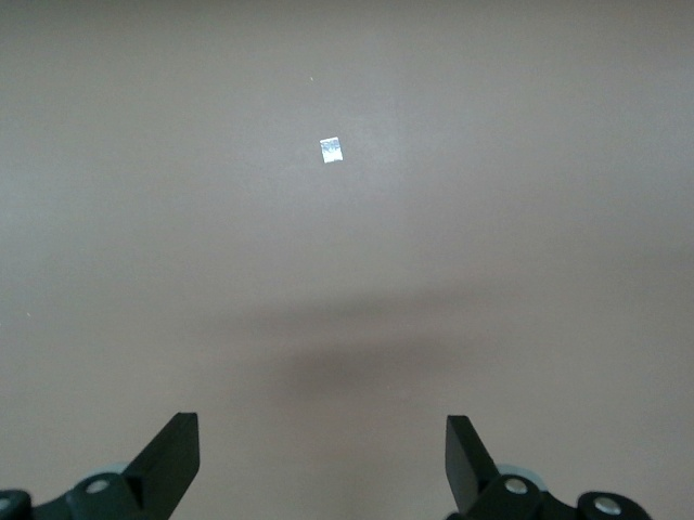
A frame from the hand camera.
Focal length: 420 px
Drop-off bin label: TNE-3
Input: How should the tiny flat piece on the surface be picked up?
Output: Bring the fingertips right down to the surface and pinch it gently by its edges, since it looks thin and light.
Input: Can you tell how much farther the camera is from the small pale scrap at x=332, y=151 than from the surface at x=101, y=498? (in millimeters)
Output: 454
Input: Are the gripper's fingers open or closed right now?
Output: The gripper is open, with a wide gap between its two fingers.
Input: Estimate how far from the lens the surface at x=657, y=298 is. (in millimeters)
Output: 578
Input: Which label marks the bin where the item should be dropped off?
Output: The drop-off bin is labelled TNE-3.
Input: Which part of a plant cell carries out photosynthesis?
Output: The chloroplast
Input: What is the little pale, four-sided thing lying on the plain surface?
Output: A small white and bluish scrap, perhaps paper
